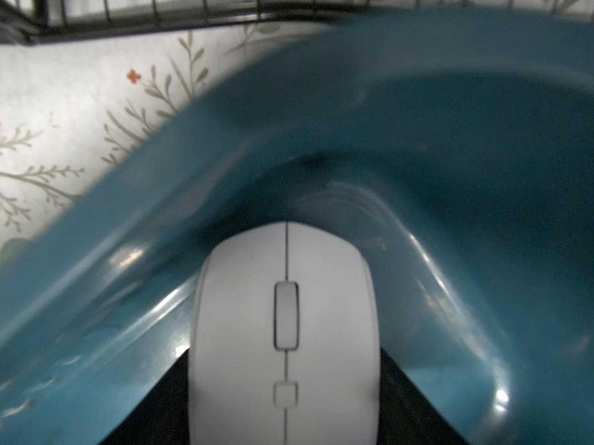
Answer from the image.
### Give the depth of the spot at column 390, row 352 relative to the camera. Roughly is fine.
about 10 centimetres

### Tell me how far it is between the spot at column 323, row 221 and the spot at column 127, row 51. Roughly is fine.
about 8 centimetres

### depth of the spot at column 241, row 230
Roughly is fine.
about 9 centimetres

